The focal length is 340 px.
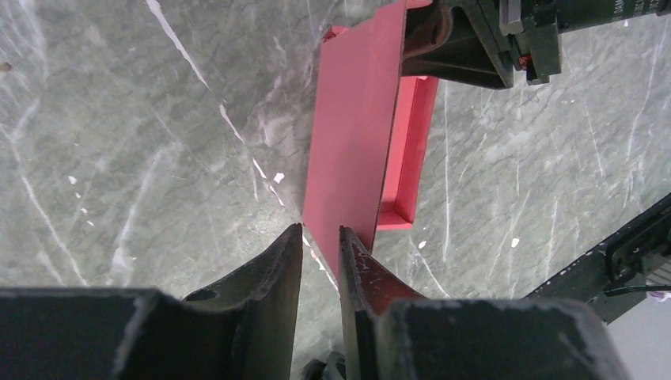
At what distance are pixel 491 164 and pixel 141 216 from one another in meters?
0.282

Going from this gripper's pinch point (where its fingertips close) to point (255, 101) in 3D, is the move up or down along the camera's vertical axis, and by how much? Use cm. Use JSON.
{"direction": "up", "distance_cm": 7.8}

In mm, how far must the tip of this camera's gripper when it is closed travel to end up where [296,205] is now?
112

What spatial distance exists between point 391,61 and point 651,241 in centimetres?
44.0

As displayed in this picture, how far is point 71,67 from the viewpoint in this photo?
0.194 metres

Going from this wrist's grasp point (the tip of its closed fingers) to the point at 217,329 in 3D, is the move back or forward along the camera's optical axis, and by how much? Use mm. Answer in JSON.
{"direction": "back", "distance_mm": 105}

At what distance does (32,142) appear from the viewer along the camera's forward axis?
0.652 ft

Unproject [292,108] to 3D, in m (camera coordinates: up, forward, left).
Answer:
(0.058, 0.238, 0.029)

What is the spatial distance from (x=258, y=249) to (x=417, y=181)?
5.18 inches

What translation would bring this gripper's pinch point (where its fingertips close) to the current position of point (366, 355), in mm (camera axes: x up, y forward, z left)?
(-8, -97, -11)

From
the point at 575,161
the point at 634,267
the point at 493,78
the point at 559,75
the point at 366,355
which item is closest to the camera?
the point at 366,355

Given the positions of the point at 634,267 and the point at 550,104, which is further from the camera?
the point at 634,267

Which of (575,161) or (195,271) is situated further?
(575,161)

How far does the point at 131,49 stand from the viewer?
20.0cm

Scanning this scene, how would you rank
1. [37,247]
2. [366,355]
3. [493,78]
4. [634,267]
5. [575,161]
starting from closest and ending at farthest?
1. [366,355]
2. [493,78]
3. [37,247]
4. [575,161]
5. [634,267]

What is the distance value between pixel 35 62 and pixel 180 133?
8.2 centimetres

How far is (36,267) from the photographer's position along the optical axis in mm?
219

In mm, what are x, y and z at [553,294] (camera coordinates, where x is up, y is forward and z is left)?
(-113, 377, -244)

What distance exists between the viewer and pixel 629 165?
356mm

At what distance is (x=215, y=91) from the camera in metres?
0.220

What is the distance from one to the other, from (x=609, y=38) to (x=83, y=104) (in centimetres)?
41.6

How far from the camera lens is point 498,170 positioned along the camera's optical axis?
0.306 meters

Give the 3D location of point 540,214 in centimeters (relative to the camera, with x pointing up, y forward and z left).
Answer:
(-2.3, 33.7, -20.4)

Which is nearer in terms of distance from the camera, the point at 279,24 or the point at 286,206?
the point at 279,24

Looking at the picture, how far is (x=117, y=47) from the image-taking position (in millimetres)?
198

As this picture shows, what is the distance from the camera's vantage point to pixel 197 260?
0.816 feet
